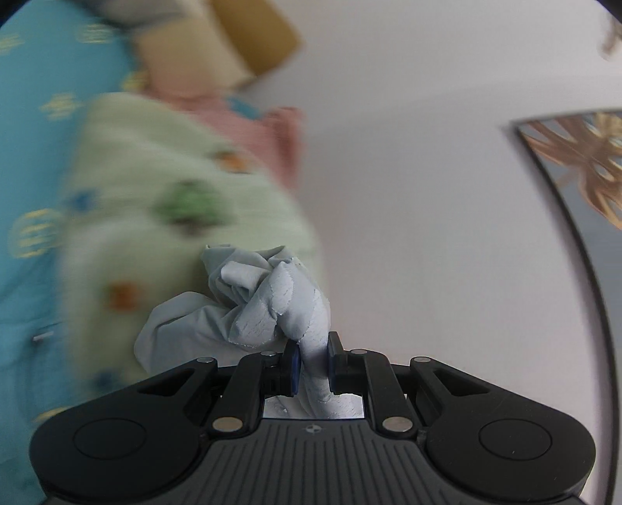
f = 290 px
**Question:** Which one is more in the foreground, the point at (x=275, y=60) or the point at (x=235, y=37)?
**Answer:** the point at (x=235, y=37)

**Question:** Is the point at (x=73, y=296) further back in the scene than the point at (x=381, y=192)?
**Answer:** no

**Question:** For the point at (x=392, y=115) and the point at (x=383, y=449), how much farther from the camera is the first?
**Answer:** 35.7 inches

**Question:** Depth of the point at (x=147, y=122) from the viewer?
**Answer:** 12.2 inches

